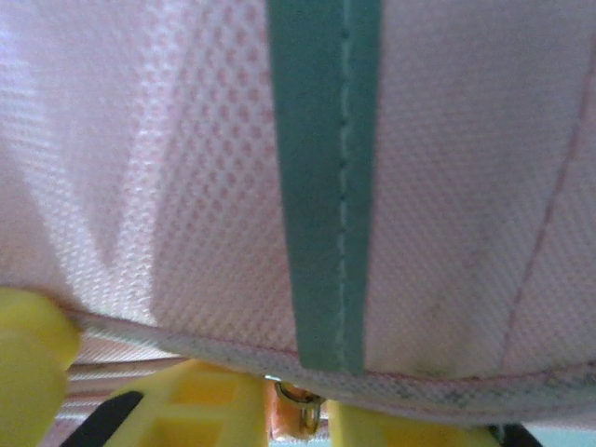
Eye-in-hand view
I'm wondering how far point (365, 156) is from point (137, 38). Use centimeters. 3.1
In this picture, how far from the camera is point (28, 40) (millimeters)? 46
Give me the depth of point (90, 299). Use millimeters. 67
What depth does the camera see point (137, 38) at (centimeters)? 4.3
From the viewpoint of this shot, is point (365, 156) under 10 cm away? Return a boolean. True
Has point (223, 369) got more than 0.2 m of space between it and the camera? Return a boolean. False
